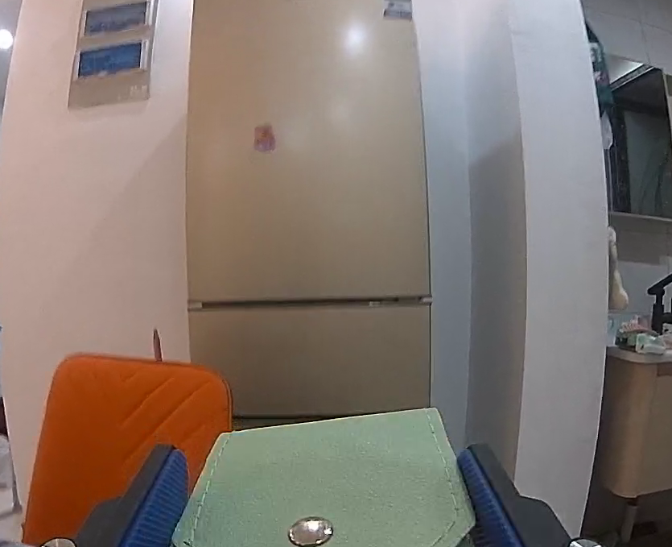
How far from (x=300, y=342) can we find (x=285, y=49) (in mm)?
651

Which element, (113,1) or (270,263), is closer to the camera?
(270,263)

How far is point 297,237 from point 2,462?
6.536ft

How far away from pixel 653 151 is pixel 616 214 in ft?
1.049

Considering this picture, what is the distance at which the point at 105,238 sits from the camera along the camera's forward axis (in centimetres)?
152.5

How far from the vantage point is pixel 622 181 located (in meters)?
1.516

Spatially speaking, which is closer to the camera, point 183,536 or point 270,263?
point 183,536

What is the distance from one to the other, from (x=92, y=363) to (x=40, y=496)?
240 millimetres

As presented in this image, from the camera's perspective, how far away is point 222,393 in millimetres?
589

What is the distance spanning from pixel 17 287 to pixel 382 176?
135.5 centimetres

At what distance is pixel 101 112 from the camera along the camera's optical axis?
152.5 centimetres

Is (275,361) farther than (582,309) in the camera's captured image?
No

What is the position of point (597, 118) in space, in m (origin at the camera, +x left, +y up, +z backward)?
(-0.681, 0.420, -1.121)

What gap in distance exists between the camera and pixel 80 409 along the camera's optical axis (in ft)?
2.097

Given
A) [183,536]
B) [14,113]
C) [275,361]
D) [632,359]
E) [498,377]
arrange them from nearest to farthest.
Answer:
[183,536], [275,361], [632,359], [498,377], [14,113]

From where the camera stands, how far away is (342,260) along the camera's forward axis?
1.028 metres

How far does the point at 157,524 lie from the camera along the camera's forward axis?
84 millimetres

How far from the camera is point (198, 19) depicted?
1025 mm

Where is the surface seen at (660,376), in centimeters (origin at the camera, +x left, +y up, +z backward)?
(-86.3, -25.0, -108.5)

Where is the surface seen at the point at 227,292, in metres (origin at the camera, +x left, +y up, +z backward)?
(0.228, -0.039, -1.022)

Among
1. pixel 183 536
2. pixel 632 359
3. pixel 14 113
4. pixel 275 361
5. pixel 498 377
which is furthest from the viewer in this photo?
pixel 14 113

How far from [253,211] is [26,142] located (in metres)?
1.143

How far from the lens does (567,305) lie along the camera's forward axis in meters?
1.115
